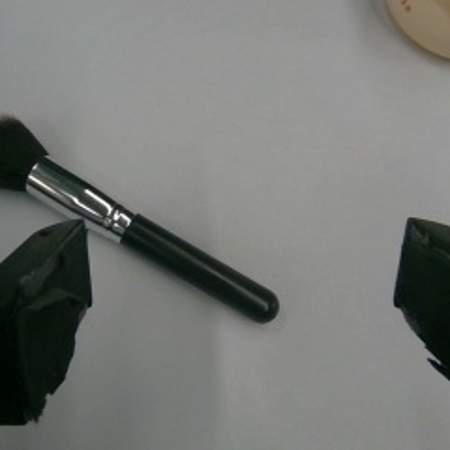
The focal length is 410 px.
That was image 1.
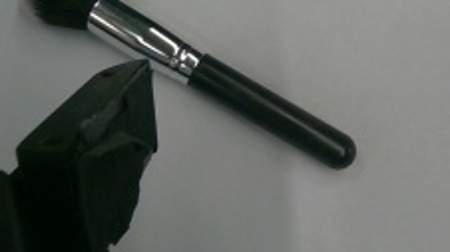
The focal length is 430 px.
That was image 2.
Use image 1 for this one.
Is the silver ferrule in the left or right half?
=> left
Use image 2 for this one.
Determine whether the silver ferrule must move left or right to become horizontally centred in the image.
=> right
